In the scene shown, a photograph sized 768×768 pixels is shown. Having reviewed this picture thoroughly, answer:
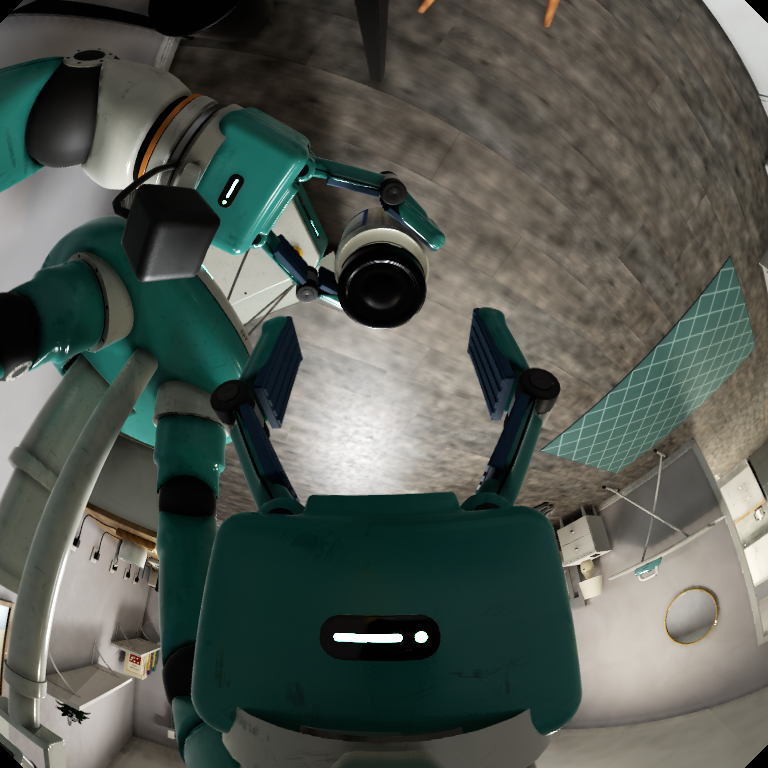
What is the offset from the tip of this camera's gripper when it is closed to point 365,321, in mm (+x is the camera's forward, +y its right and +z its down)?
(45, -10, -18)

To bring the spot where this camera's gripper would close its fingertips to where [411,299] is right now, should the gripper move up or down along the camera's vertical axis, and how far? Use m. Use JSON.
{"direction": "up", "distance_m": 0.029}

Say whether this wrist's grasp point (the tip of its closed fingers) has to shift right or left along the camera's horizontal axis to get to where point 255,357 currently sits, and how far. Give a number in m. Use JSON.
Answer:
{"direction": "left", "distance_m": 0.048}

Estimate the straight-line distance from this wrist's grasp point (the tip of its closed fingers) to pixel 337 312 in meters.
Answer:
1.08

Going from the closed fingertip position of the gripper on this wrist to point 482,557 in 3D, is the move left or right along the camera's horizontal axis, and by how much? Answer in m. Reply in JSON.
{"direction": "right", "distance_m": 0.017}

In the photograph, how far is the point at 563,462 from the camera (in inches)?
79.54

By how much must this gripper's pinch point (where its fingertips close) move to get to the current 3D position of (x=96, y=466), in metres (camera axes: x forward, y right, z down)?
(0.147, -0.373, 0.125)

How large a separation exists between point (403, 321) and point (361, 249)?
4.8cm

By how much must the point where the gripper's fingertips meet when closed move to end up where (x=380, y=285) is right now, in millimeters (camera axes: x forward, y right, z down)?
(29, -2, -34)

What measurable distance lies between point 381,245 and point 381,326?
4.7cm

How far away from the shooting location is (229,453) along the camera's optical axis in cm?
187.8

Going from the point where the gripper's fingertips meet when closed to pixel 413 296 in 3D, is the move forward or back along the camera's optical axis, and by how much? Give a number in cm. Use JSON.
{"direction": "forward", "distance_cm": 3.5}

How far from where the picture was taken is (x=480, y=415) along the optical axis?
161.1 cm

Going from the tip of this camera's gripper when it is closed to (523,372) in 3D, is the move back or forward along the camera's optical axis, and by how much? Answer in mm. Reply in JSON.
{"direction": "back", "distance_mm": 36}

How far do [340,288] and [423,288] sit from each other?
45mm

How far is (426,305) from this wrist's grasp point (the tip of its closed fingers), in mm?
1070

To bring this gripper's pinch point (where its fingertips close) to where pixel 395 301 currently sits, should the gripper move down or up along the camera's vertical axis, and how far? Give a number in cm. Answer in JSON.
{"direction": "up", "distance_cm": 2.8}

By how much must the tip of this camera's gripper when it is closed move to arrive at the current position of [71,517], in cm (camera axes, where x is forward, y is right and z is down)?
(8.7, -37.3, 17.8)

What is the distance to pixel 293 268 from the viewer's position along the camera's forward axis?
180 mm

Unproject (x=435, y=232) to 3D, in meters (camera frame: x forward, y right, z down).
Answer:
(0.176, 0.031, -0.092)
